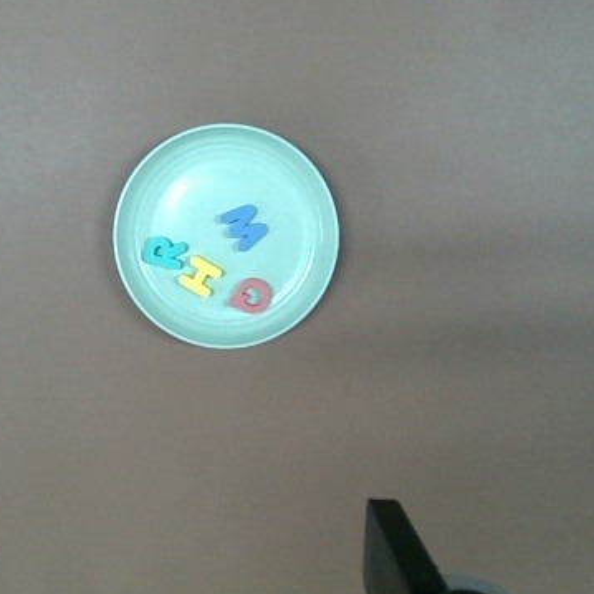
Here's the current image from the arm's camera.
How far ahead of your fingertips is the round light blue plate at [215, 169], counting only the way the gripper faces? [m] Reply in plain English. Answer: 0.429 m forward.
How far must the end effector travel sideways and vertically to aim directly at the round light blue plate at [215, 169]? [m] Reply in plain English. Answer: Move 0.007 m to the right and 0.132 m up to align with the round light blue plate at [215, 169].
